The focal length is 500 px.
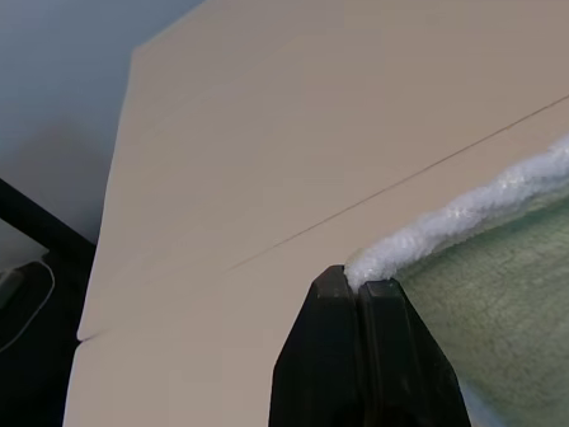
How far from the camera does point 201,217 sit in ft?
1.476

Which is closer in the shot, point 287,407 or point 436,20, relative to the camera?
point 287,407

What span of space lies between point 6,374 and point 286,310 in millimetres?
1704

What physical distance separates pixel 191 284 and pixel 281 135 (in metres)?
0.155

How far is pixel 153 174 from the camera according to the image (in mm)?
547

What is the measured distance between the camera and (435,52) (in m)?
0.406

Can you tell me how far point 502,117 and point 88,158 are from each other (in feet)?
4.265

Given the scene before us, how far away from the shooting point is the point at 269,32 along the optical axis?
0.590 meters

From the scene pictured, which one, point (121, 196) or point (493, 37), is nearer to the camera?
point (493, 37)

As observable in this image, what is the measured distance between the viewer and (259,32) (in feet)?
1.983

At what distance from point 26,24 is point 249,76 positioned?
0.832 metres

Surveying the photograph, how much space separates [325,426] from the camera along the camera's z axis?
6.9cm

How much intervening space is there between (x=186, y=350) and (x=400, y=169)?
201mm

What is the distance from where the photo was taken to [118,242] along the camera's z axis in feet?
1.655

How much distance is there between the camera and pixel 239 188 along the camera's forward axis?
444 mm

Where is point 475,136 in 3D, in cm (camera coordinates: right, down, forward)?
(12.7, -5.1, 33.2)

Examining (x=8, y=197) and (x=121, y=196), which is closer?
(x=121, y=196)

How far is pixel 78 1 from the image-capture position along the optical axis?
3.630ft

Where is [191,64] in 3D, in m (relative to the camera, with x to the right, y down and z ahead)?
(-0.121, -0.193, 0.664)

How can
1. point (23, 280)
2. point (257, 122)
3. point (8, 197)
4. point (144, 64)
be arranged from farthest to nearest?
1. point (23, 280)
2. point (8, 197)
3. point (144, 64)
4. point (257, 122)

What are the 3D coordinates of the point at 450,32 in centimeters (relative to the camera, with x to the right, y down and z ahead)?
(13.5, -14.8, 41.0)

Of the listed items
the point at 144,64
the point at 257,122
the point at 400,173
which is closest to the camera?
the point at 400,173

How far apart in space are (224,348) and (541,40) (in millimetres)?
309
